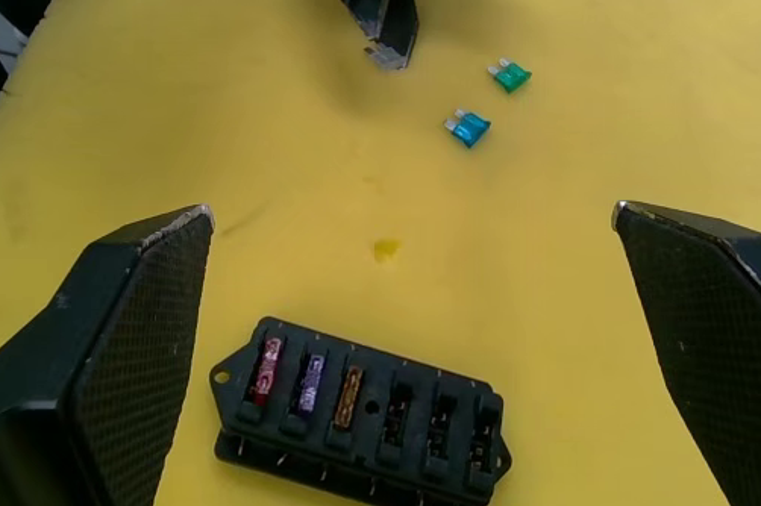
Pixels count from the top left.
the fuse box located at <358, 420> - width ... 4.7 cm
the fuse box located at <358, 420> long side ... 10.9 cm
